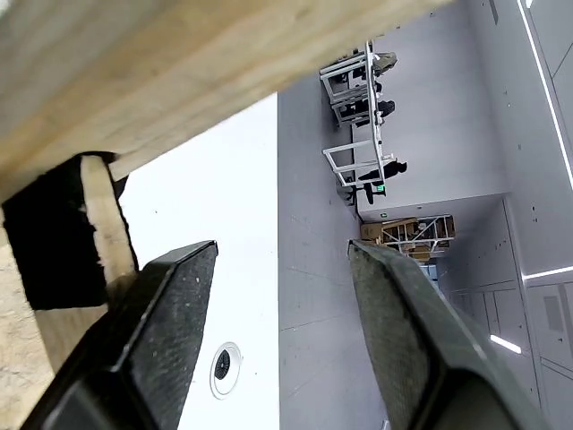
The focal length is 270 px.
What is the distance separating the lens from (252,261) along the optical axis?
0.34 m

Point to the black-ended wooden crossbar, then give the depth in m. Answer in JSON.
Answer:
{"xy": [100, 235], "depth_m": 0.069}

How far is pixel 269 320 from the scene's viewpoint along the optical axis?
0.36m

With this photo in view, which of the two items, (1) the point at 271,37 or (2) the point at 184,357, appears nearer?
(1) the point at 271,37

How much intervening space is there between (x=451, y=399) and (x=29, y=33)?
110mm

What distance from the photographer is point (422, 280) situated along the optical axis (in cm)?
6.5

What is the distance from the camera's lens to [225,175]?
0.30 metres

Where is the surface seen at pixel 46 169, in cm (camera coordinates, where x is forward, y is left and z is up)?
(7.0, 6.1, 1.6)

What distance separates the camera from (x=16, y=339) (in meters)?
0.12

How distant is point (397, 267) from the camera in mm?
69

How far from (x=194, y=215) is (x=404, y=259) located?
0.22m

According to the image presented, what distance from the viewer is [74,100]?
2.12 inches

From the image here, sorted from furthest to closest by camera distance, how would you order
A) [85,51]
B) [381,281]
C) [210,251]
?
[210,251] > [381,281] > [85,51]

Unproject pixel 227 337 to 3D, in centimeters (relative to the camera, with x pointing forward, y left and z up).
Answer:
(28.3, 5.8, -10.9)

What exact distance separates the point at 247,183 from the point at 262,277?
0.401ft

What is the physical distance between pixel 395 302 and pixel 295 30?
0.06 m

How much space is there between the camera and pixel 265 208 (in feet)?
1.23

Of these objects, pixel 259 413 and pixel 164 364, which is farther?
pixel 259 413
